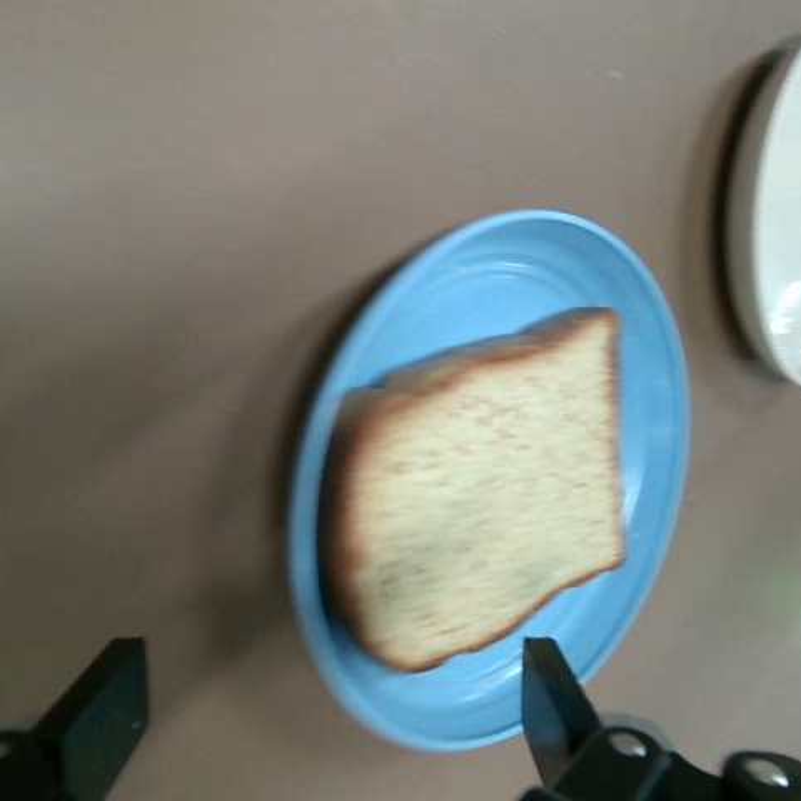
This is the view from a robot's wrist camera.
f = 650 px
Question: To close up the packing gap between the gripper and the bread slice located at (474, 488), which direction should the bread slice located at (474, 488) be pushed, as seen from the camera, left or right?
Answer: Left.

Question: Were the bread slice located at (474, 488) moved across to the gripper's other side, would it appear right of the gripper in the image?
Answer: No.

